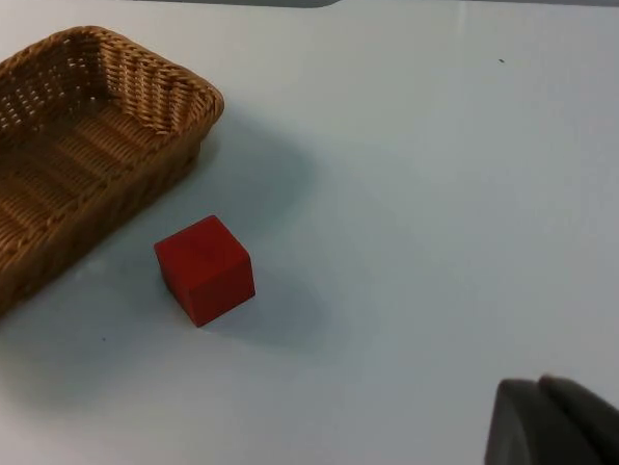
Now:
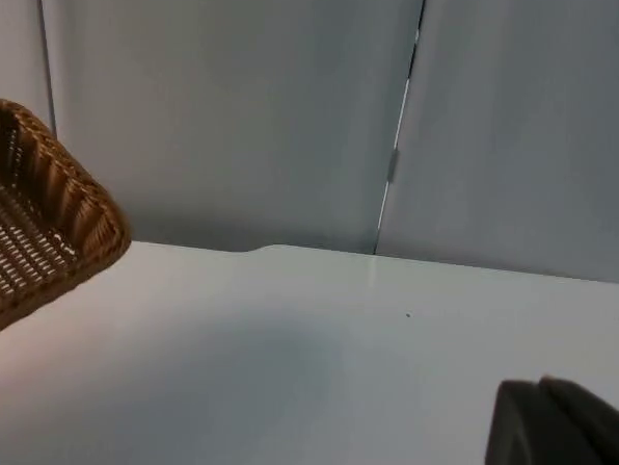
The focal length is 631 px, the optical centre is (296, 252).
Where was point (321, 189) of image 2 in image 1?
out of view
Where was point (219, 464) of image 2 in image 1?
[312, 216]
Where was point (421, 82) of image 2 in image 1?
out of view
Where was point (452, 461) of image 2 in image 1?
[544, 205]
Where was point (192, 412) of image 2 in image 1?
[282, 173]
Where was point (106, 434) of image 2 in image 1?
[204, 194]
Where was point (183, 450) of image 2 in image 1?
[277, 206]
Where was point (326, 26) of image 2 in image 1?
out of view
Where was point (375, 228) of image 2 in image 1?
out of view
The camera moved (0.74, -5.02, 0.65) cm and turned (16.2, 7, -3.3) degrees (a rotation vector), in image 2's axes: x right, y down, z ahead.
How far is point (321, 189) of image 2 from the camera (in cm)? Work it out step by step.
Same point in image 1: out of view, so can't triangulate
Depth by eye ≈ 79.5 cm
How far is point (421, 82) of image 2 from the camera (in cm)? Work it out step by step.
Same point in image 1: out of view, so can't triangulate
Depth by eye ≈ 71.1 cm
